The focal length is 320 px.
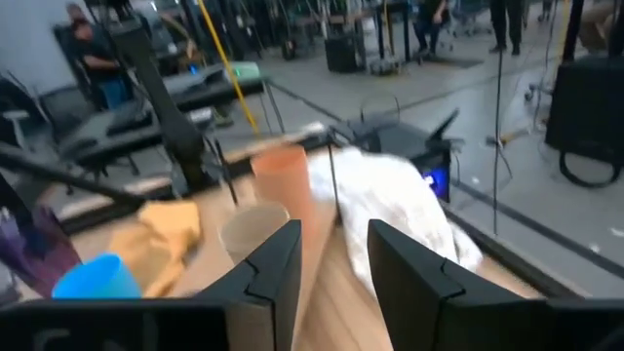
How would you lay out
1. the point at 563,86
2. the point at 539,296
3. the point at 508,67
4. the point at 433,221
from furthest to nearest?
the point at 508,67 → the point at 563,86 → the point at 433,221 → the point at 539,296

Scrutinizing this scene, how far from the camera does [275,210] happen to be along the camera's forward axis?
1.233ft

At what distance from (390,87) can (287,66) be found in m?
2.200

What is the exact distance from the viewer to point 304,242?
481 millimetres

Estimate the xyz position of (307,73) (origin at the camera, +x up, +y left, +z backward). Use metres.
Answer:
(1.587, 0.033, -4.852)

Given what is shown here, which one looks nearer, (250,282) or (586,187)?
(250,282)

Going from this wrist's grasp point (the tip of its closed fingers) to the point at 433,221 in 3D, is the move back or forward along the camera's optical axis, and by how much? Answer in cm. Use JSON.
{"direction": "forward", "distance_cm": 35.0}

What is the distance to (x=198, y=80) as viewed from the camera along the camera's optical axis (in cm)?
119.6

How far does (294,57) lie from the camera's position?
5.229 meters

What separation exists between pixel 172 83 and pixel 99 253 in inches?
34.21

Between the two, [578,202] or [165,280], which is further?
[578,202]

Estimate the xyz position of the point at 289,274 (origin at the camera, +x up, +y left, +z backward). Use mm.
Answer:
(-23, 5, -73)

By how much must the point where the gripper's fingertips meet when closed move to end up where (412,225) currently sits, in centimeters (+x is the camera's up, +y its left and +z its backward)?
(-5.4, -14.2, -35.5)

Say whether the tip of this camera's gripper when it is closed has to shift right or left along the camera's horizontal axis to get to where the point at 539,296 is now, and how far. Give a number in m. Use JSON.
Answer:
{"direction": "right", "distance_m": 0.265}

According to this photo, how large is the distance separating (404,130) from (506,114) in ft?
7.095

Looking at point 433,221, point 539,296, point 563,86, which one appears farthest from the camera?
point 563,86

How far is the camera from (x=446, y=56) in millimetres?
4572

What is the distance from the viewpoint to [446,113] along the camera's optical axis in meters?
2.999

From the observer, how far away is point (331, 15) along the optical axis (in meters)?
4.386

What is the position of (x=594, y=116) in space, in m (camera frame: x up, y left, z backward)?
(0.382, -1.812, -1.981)

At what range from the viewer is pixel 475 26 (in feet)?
16.341

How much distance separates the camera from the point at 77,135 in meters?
1.149

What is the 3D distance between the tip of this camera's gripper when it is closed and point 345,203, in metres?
0.430

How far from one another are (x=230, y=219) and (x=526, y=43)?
16.463 feet

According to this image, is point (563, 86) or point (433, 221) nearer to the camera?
point (433, 221)

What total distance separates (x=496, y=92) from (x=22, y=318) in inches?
154.93

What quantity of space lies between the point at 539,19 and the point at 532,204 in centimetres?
348.4
